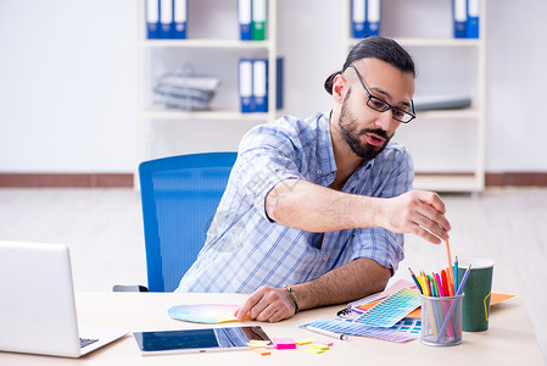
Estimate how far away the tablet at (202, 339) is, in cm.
213.8
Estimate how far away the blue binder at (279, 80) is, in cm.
652.1
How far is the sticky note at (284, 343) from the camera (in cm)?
211.8
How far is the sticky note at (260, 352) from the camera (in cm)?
208.5
